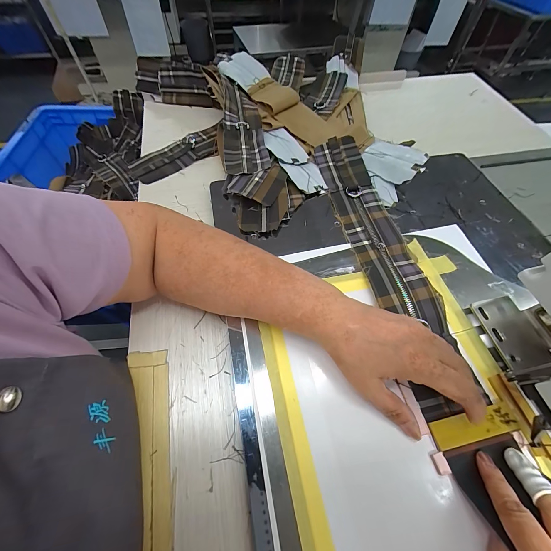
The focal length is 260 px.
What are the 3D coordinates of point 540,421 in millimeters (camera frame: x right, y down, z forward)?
(215, 119, 214)

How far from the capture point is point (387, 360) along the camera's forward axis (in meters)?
0.223

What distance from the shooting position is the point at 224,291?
260mm

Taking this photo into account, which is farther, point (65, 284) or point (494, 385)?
point (494, 385)

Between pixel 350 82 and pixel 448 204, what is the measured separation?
0.377 meters

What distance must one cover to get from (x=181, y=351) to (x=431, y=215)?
389 millimetres

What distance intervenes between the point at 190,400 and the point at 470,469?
259 mm

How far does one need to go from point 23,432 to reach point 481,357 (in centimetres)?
38.9

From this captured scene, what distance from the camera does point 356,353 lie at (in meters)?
0.232

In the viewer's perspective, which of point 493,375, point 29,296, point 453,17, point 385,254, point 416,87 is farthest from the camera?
point 453,17

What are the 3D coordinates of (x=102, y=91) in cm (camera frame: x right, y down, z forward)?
(-116.7, -123.7, 177.3)

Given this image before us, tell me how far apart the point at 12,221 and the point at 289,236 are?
0.274 m

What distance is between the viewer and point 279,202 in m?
0.379

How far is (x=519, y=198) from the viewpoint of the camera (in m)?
0.424

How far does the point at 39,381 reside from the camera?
0.584ft

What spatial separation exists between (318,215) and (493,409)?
0.956ft

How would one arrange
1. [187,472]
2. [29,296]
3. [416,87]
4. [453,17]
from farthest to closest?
[453,17] → [416,87] → [187,472] → [29,296]

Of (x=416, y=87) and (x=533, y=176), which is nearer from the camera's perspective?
(x=533, y=176)

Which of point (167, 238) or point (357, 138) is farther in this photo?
point (357, 138)

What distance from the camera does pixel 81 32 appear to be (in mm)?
1412

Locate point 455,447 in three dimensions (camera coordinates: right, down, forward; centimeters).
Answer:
(15.9, 15.3, 23.3)

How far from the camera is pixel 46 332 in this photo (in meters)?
0.206

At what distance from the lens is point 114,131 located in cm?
66.2
